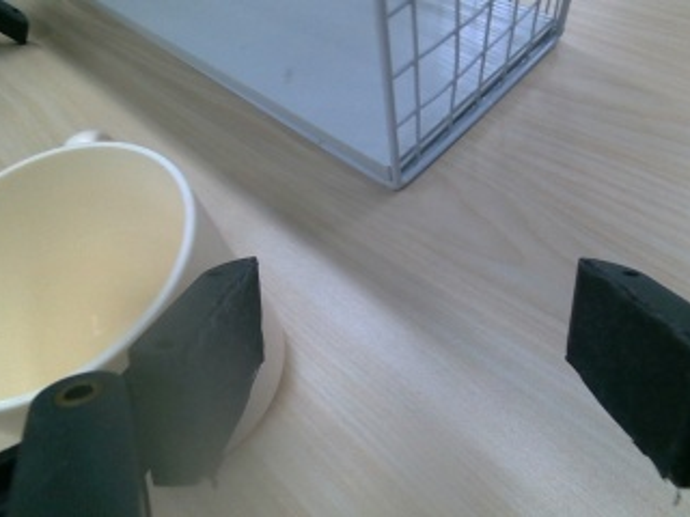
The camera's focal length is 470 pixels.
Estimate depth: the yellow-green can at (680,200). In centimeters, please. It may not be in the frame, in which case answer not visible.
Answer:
not visible
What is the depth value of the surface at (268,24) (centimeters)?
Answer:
The camera is 31.2 cm from the surface at (268,24).
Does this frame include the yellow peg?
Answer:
No.
